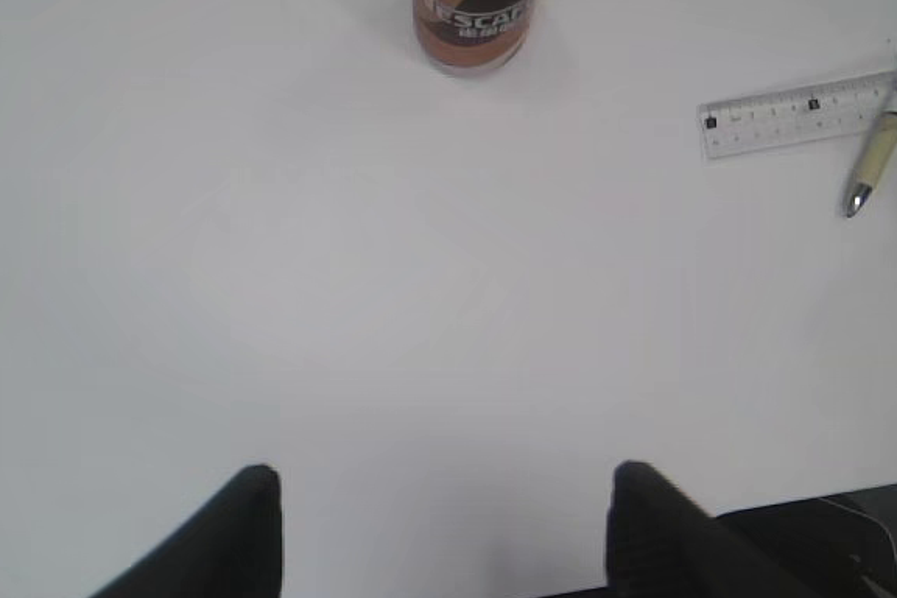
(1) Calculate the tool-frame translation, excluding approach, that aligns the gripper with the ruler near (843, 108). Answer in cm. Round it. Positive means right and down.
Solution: 20, -3
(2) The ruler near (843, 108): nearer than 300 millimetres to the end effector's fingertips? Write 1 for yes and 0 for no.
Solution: 0
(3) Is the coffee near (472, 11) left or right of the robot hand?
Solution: right
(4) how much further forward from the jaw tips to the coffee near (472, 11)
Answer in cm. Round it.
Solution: 25
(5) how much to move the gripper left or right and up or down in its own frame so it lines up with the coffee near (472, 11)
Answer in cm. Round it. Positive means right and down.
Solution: 1, -8
